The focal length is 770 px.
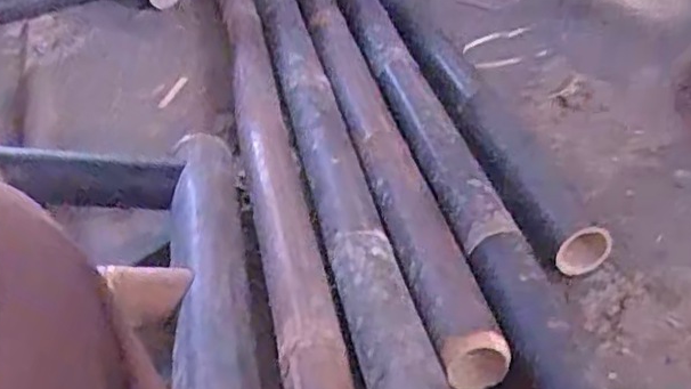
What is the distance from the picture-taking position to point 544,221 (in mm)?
1054

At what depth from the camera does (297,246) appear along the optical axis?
3.095 feet

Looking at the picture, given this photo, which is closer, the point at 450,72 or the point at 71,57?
the point at 450,72

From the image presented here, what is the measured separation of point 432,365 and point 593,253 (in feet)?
0.896

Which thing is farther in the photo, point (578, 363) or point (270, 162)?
point (270, 162)

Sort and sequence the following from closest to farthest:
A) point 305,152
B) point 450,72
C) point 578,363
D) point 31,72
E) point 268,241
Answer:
point 578,363 < point 268,241 < point 305,152 < point 450,72 < point 31,72

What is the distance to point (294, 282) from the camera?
2.839ft

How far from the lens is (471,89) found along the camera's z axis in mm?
1320

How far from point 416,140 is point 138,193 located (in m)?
0.387

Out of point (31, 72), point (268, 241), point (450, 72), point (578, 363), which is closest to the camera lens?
point (578, 363)

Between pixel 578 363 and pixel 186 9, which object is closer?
pixel 578 363

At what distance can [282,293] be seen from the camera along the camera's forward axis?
0.872 metres

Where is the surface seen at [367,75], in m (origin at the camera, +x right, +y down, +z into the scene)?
(0.040, -0.215, 1.388)

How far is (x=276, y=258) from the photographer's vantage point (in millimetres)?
940

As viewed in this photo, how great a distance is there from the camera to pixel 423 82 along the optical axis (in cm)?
129.3

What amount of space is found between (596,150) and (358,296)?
48.6cm

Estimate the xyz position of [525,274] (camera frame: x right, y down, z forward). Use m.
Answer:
(0.201, 0.089, 0.853)

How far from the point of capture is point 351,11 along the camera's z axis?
1.693m

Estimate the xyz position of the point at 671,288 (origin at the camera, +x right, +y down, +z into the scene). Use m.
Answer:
(0.370, 0.107, 0.856)

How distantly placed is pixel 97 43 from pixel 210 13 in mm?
265

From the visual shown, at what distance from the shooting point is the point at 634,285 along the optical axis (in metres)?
0.849

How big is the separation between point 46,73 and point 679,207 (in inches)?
50.46

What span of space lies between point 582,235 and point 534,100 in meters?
0.453
